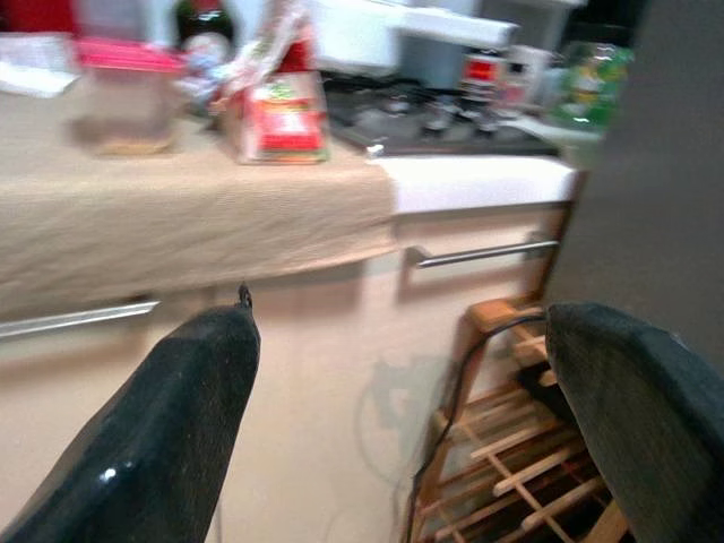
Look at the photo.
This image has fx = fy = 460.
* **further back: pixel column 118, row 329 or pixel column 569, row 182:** pixel column 569, row 182
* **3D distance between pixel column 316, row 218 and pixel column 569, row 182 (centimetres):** 31.4
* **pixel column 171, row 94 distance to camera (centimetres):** 31.9
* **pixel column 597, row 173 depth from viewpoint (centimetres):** 47.5
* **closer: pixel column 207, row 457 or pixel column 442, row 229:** pixel column 207, row 457
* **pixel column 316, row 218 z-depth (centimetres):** 35.6
